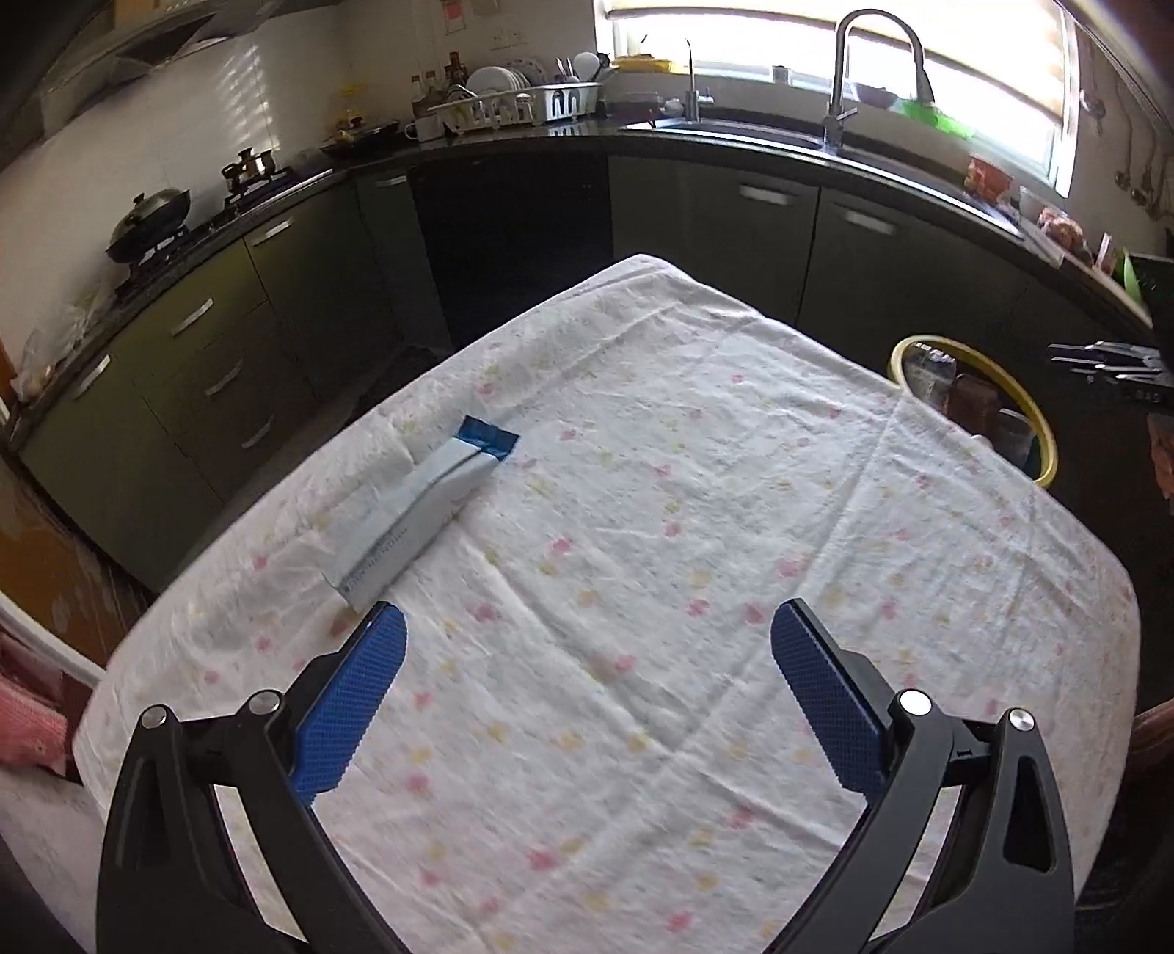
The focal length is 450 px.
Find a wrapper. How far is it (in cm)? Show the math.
Location: (423, 514)
Endpoints: (397, 486), (441, 528)
Apparent size = √((441 − 397)² + (528 − 486)²) = 61 px
True size ≈ 3.0 cm
Depth = focal length × true size / apparent size = 450 × 3.0 / 61 = 22.1 cm
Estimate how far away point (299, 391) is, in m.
1.181
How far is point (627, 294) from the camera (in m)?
0.328
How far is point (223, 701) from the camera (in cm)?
15.8
